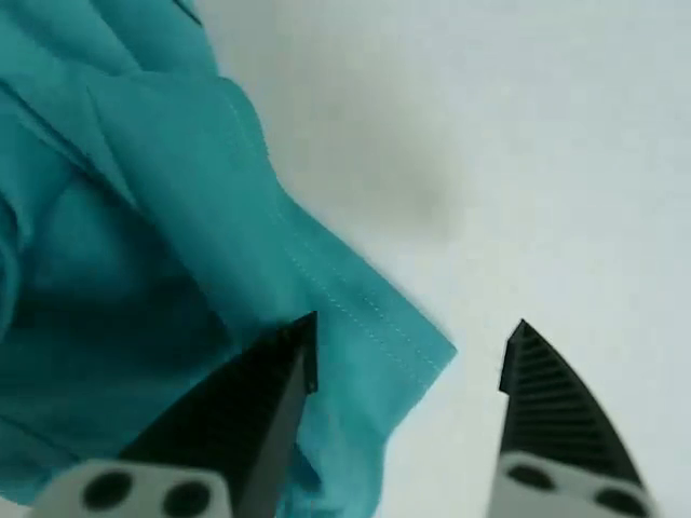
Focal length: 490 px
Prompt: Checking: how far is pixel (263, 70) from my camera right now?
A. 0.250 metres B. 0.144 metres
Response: B

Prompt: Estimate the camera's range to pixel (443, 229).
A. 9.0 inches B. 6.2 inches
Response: B

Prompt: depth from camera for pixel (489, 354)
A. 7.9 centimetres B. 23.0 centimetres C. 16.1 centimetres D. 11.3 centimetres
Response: C

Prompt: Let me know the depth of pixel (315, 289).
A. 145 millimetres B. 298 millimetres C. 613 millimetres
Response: A

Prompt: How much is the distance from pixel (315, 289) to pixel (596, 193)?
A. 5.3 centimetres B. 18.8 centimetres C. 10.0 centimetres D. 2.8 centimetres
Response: C

